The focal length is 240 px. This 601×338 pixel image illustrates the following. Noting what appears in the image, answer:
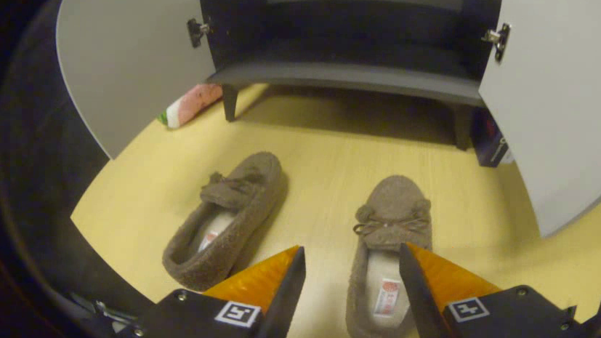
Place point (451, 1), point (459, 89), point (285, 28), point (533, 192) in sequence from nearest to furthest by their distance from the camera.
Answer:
point (533, 192)
point (459, 89)
point (451, 1)
point (285, 28)

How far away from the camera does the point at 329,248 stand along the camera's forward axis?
277mm

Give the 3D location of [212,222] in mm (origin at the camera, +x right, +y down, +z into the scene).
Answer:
(-114, 77, 280)

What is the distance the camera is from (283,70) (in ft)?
1.21

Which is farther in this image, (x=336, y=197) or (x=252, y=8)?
(x=252, y=8)

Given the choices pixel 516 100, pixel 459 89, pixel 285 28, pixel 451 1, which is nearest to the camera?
pixel 516 100

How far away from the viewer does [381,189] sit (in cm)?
26.7

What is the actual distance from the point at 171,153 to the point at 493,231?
23.22 inches

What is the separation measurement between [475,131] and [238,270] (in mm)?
468

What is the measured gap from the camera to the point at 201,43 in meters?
0.32

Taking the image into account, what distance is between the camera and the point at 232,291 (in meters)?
0.10

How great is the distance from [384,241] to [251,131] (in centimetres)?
34.6

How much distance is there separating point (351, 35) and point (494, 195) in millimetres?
527

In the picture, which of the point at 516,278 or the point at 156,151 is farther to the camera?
the point at 156,151

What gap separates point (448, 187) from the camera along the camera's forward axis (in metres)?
0.31

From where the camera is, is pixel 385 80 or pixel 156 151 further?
pixel 156 151

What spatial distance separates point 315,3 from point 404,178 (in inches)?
20.61

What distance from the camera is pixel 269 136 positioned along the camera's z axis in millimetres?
440

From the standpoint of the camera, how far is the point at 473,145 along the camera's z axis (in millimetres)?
351

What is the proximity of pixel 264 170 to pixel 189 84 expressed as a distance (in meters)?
0.21

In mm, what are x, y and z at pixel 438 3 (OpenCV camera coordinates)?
(296, -438, 344)

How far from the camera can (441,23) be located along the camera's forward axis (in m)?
0.38

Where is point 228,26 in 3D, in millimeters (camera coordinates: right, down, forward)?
(-159, -308, 370)
